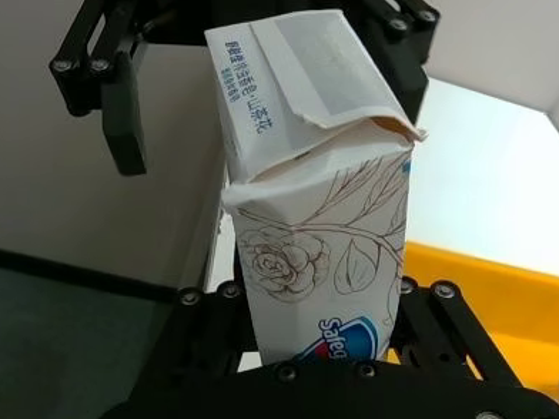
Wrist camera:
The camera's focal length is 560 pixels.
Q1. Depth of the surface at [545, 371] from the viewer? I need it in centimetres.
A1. Roughly 44.1 cm.

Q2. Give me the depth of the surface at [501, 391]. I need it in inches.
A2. 4.6 in.

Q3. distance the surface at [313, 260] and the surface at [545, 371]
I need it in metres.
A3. Just about 0.401 m.

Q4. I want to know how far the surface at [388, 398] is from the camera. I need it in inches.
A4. Approximately 4.5 in.

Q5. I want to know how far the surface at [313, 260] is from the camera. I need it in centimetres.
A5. Its depth is about 11.6 cm.

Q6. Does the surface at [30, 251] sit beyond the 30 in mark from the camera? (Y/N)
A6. Y

